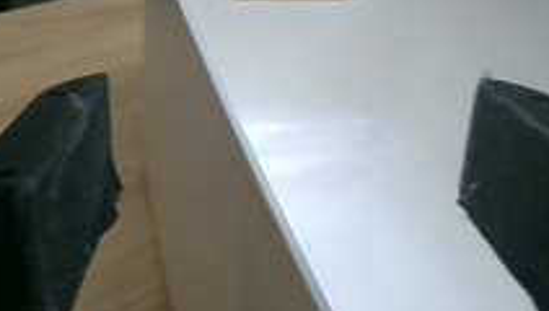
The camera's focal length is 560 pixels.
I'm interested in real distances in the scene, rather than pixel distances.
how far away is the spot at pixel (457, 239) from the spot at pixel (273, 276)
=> 21.0 centimetres
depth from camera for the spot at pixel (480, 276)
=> 28.9 centimetres
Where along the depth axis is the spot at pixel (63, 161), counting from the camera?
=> 7.8 centimetres
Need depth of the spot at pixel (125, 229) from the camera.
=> 28.3 centimetres
